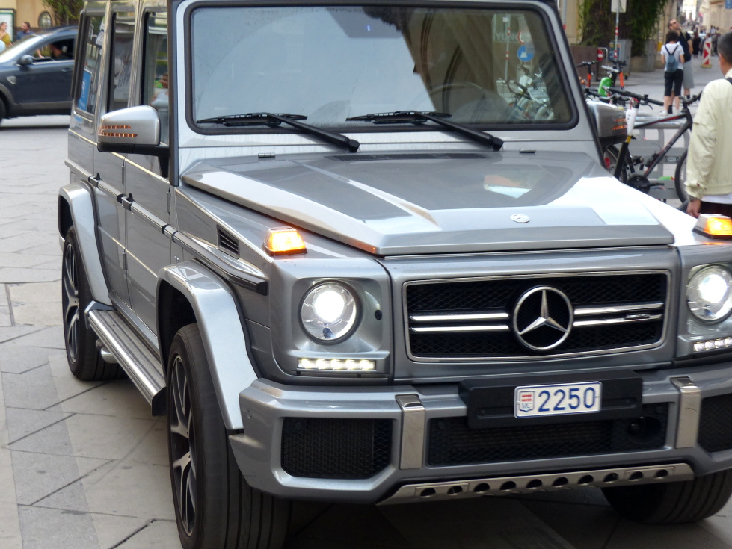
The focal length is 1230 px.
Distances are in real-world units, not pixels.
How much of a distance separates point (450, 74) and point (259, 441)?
1957mm

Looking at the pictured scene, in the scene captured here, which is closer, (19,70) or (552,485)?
(552,485)

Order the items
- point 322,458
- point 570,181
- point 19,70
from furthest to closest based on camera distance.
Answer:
1. point 19,70
2. point 570,181
3. point 322,458

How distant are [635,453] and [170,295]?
65.9 inches

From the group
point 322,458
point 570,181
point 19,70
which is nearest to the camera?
point 322,458

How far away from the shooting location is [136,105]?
5119 millimetres

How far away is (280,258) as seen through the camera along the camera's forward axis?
350cm

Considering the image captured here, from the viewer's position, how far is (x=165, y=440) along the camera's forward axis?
5.44 m

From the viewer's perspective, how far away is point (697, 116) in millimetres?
6813

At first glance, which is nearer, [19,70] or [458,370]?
[458,370]

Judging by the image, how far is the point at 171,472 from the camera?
4264 millimetres

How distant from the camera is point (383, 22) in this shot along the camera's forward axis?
4.82m

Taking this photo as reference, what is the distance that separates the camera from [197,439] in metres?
3.79

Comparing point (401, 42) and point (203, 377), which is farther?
point (401, 42)

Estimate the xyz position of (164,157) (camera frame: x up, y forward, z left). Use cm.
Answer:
(43, 455, 75)

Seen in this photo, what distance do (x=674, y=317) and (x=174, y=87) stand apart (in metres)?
2.00

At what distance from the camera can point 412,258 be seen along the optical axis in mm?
3514

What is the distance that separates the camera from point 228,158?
4.49 m

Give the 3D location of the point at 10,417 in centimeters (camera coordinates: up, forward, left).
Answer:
(-68, 579, 168)

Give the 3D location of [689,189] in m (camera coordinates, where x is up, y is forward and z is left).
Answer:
(0.47, 6.86, -1.78)

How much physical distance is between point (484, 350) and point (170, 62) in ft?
5.84

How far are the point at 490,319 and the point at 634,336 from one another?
476 millimetres

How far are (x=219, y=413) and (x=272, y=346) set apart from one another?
0.35 m
